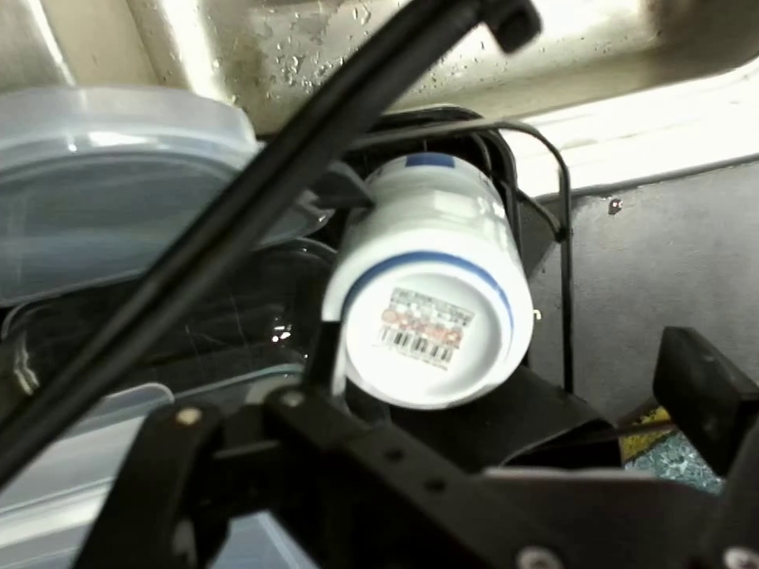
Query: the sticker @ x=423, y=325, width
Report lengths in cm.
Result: approx. 2.8cm
